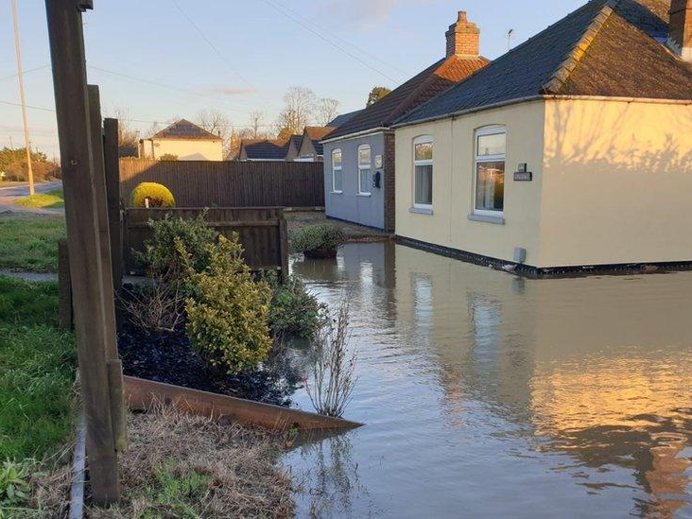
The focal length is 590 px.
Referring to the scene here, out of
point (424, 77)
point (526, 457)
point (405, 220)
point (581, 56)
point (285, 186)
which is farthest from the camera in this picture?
point (285, 186)

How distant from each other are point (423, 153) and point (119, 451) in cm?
1336

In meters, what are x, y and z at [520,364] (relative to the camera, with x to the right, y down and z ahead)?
(1.77, 1.06, 5.85)

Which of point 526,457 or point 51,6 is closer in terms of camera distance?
point 51,6

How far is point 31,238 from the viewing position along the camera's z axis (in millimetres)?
12761

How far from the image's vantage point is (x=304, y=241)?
13550 millimetres

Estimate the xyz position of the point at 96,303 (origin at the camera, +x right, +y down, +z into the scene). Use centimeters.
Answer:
(-124, 22, 305)

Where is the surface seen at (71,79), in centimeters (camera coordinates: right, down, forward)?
(-129, -84, 288)

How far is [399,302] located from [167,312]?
358 centimetres

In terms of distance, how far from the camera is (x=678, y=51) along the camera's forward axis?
11.9 meters

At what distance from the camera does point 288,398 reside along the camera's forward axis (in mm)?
5100

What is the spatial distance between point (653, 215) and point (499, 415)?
848cm

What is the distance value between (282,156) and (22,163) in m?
31.7

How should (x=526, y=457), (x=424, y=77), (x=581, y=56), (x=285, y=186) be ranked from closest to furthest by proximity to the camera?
(x=526, y=457) < (x=581, y=56) < (x=424, y=77) < (x=285, y=186)

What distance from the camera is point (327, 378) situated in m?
5.52

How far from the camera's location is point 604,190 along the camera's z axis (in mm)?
10968

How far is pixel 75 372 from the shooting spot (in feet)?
16.5

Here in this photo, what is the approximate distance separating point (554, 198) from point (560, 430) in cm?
717

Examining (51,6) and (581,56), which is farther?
(581,56)

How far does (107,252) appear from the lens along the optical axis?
136 inches

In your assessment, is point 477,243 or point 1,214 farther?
point 1,214

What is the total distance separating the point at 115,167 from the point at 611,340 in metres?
5.82

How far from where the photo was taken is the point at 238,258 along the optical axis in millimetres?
7100
